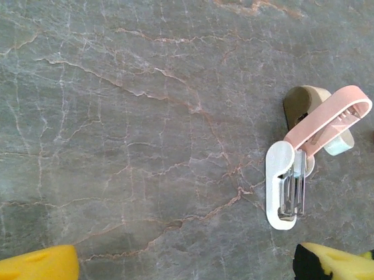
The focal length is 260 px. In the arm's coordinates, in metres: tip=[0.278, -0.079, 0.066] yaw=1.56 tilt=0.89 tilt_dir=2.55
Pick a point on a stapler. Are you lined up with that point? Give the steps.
Stapler: at (284, 189)
Going straight down, the gripper lands at: (126, 248)
Gap right in the image ≈ 0.120 m
Gap up in the image ≈ 0.037 m
Image right, in the arm's axes = (cos(yaw), sin(yaw)) = (cos(1.56), sin(1.56)) = (0.011, 1.000)
Image up, in the arm's axes = (-sin(yaw), cos(yaw)) = (-1.000, 0.011)
Move = gap right · image right + gap up · image up = 0.120 · (0.011, 1.000) + 0.037 · (-1.000, 0.011) = (-0.036, 0.120) m
Goal = tip + move = (0.278, -0.079) + (-0.036, 0.120) = (0.242, 0.041) m
Distance to move = √((-0.036)² + 0.120²) = 0.125 m
Lined up (within 0.02 m)? 0.125 ≥ 0.02, so no
